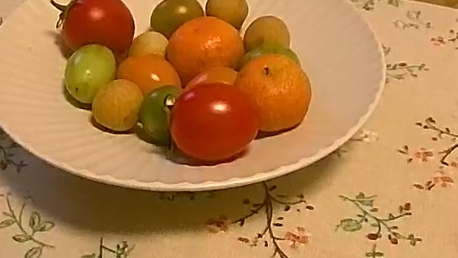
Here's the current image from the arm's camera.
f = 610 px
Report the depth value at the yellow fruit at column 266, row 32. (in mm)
319
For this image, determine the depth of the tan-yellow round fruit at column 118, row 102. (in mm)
281
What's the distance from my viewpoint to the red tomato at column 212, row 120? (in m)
0.249
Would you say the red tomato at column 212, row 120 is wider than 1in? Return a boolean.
True
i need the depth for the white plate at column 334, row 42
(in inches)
12.9
